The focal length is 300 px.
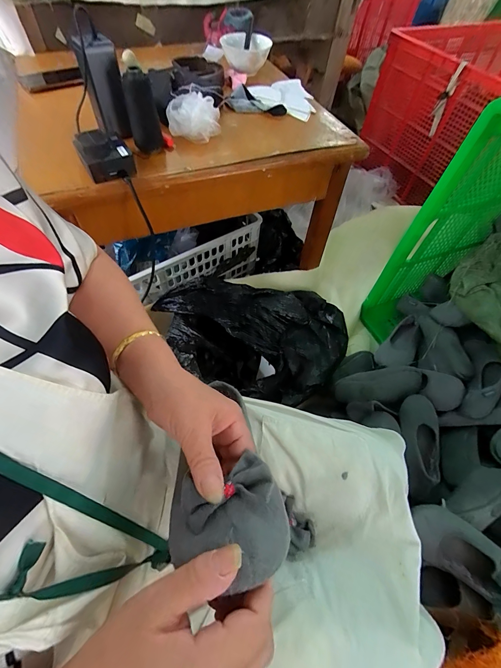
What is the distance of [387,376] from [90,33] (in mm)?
893

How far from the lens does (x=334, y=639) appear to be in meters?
0.31

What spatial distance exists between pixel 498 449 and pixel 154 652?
32.95 inches

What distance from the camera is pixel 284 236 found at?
1.09 metres

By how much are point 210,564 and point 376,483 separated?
0.28m

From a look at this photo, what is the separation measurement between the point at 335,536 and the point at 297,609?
11.2 centimetres

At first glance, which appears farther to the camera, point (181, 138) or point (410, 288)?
point (410, 288)

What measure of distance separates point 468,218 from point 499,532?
2.592 ft

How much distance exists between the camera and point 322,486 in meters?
0.39

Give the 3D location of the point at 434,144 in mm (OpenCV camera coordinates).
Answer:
(738, -758, 1210)

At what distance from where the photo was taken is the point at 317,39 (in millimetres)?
945

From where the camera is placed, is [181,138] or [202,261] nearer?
[181,138]

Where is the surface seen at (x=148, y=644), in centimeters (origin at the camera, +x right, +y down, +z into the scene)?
(-5.9, 18.0, 17.5)

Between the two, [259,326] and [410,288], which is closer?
[259,326]

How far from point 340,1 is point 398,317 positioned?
105.0 centimetres

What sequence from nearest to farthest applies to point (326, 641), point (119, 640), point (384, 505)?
point (119, 640) → point (326, 641) → point (384, 505)

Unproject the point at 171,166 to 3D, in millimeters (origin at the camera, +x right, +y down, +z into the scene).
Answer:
(-140, -296, 534)

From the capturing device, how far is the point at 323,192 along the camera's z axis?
65.7 centimetres

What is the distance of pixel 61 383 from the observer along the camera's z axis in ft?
0.64

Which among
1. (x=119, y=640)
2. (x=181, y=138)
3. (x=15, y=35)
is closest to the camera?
(x=119, y=640)

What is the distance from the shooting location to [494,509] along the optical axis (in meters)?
0.62

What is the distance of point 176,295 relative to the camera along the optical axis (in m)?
0.75

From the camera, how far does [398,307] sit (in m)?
1.01
